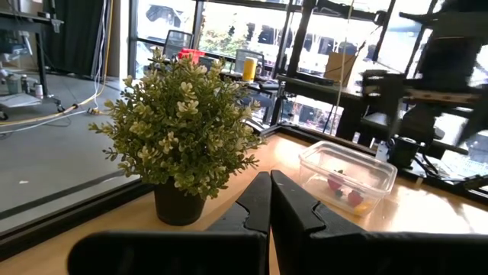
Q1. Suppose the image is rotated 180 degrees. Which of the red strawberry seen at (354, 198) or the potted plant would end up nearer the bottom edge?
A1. the potted plant

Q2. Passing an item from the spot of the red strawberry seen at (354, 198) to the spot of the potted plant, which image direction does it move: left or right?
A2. left

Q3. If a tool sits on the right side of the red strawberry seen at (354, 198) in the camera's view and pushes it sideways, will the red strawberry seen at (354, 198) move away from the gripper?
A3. no

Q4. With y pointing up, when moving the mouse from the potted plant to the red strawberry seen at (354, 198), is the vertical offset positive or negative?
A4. negative

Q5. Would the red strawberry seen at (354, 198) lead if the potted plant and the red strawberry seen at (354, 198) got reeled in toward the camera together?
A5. no

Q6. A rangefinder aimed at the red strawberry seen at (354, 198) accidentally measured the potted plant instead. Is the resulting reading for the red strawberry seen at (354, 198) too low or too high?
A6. too low

